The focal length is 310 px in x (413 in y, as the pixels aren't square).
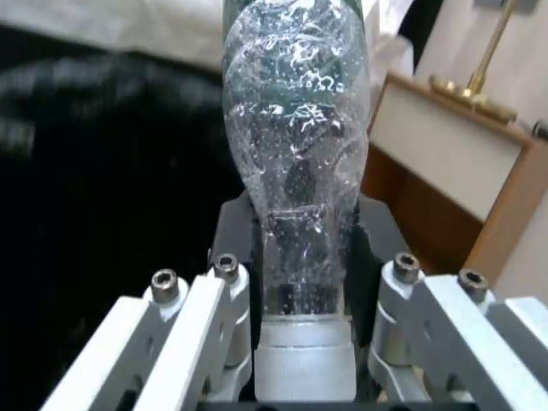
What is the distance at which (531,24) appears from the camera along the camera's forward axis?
3.039 feet

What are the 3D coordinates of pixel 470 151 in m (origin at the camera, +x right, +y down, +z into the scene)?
(0.474, -0.098, 0.747)

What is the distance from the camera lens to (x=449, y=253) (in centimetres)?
108.6

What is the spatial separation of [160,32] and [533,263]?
1.103 m

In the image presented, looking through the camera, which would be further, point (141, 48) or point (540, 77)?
point (540, 77)

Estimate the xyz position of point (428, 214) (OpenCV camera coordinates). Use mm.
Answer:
(568, 27, 1140)

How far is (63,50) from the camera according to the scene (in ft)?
1.698

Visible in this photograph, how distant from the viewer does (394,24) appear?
98.6 centimetres

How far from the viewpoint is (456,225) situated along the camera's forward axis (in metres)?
1.068

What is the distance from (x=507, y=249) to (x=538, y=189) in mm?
149

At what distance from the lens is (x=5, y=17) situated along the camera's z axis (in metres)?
0.458

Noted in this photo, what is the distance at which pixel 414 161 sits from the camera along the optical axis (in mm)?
860

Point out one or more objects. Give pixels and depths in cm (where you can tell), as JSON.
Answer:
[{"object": "wooden nightstand", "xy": [471, 163], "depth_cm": 74.7}, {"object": "bottle", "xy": [297, 132]}]

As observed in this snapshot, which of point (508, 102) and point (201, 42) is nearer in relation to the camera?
point (201, 42)

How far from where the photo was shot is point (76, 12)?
1.618 ft

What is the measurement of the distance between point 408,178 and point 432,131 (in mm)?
387

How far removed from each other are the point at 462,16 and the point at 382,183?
50.5cm

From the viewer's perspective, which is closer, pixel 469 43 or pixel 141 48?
pixel 141 48
